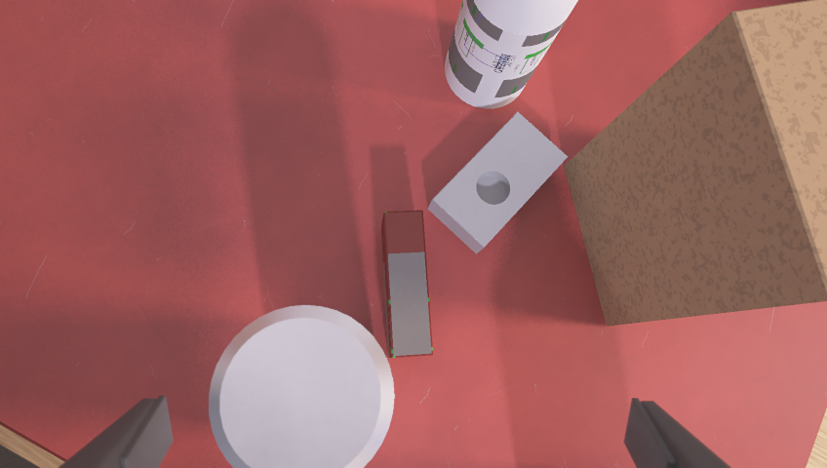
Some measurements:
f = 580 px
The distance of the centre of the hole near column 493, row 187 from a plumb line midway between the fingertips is 5 inches.
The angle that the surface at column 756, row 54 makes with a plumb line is 89 deg.
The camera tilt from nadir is 13 deg.
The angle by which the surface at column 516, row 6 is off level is 67 deg.
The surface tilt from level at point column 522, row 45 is 90 deg.
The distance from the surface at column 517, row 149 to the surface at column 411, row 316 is 4 inches.
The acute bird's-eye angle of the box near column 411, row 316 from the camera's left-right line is 86 deg.
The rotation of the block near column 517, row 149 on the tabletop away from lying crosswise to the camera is 47 deg.
